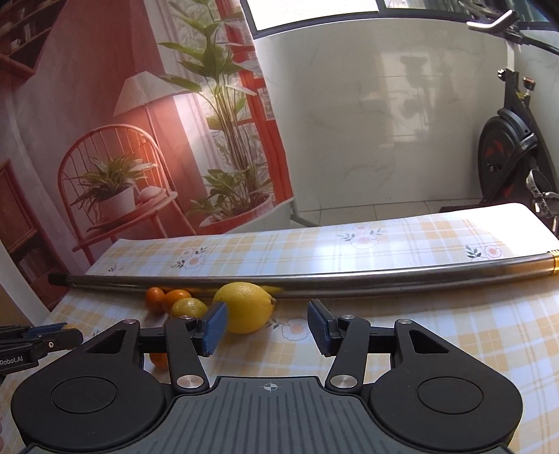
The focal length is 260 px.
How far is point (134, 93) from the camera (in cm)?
70.7
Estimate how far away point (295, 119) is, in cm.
117.1
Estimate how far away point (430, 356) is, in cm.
6.1
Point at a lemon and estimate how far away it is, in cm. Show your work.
Position in the image: (249, 303)
Endpoints: (235, 282), (258, 328)
Size in the image = √((258 - 235)² + (328 - 282)²) = 51 px
True size ≈ 5.3 cm
Depth = focal length · true size / size in the image = 260 · 5.3 / 51 = 27.0 cm
